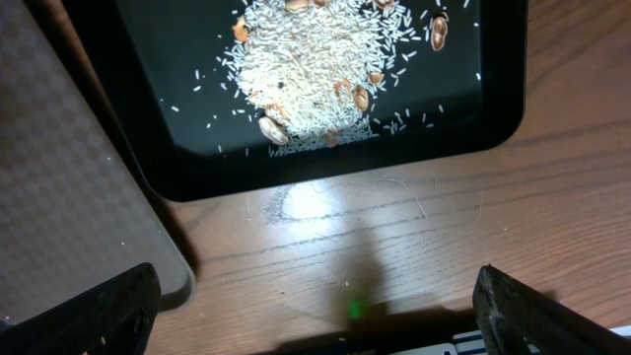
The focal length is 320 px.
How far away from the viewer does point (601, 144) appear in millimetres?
251

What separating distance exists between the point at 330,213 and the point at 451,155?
0.115 meters

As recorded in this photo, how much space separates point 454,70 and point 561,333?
20.7 cm

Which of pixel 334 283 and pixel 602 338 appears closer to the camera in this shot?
pixel 602 338

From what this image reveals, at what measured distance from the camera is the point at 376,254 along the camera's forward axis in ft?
1.019

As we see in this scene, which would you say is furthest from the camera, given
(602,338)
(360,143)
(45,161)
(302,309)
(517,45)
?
(302,309)

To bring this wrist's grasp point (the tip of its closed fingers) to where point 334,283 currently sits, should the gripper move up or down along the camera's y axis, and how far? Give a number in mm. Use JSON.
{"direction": "down", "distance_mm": 76}

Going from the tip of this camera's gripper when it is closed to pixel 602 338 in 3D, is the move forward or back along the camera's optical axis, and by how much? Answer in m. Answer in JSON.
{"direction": "back", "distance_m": 0.034}

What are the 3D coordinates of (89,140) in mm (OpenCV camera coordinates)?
(-193, -31, 275)

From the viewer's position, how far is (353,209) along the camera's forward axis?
0.951ft

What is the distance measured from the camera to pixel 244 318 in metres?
0.359

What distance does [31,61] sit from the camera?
249 millimetres

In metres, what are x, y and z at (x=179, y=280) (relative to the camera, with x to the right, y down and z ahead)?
(-0.141, 0.111, 0.339)

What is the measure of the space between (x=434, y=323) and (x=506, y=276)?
0.302 m

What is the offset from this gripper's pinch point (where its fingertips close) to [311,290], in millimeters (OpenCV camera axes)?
(-1, 85, 240)

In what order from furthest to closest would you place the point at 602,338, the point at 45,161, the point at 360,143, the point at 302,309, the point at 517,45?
the point at 302,309 → the point at 45,161 → the point at 360,143 → the point at 517,45 → the point at 602,338

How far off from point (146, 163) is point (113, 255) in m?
0.146

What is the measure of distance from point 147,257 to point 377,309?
247mm

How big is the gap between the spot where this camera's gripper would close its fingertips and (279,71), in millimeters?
183

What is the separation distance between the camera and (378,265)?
31.6 cm

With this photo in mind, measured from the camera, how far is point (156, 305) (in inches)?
3.76

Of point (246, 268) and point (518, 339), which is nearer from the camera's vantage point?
point (518, 339)

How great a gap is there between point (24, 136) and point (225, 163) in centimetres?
17.9

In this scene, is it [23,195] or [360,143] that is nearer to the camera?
[360,143]

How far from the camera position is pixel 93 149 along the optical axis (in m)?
0.278

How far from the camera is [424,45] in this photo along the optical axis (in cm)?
22.5

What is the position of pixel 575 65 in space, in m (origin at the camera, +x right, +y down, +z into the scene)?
(0.189, -0.079, 0.227)
